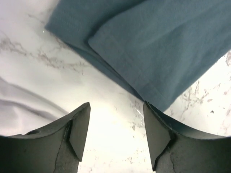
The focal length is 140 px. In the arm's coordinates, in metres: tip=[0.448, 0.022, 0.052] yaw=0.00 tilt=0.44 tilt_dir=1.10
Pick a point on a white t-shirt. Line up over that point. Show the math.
White t-shirt: at (21, 108)
Going straight down, the gripper lands at: (110, 87)
Gap right in the image ≈ -0.099 m
Gap up in the image ≈ -0.004 m
Image right, in the arm's axes = (cos(yaw), sin(yaw)) = (cos(0.00), sin(0.00)) = (1.000, 0.000)
Image up, in the arm's axes = (-sin(yaw), cos(yaw)) = (0.000, 1.000)
Move = gap right · image right + gap up · image up = -0.099 · (1.000, 0.000) + (-0.004) · (0.000, 1.000) = (-0.099, -0.004) m
Target = tip + move = (0.448, 0.022) + (-0.099, -0.004) = (0.349, 0.018) m
Length of the move = √((-0.099)² + (-0.004)²) = 0.099 m
Already lined up (within 0.02 m)? 0.099 ≥ 0.02, so no
